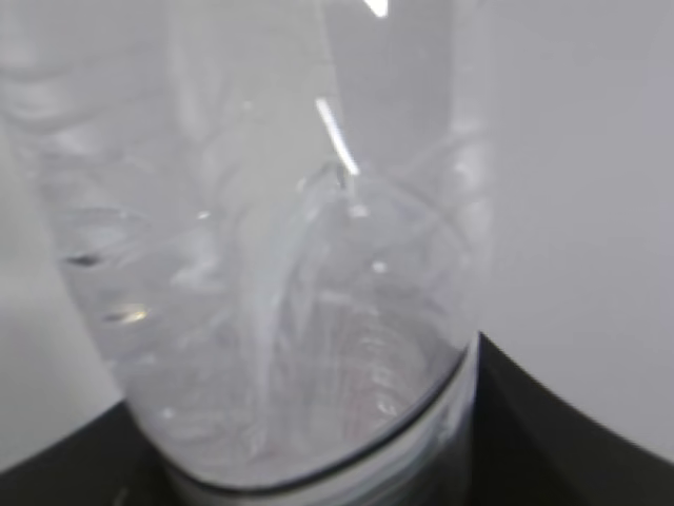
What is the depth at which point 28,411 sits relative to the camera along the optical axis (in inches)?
7.81

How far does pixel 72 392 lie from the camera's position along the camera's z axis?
0.220 meters

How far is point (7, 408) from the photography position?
190 millimetres

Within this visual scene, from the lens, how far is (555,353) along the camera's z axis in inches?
12.46

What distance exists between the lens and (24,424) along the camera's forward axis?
19.5 cm

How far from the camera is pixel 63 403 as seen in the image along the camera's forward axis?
0.705 feet

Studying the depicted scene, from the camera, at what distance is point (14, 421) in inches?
7.50
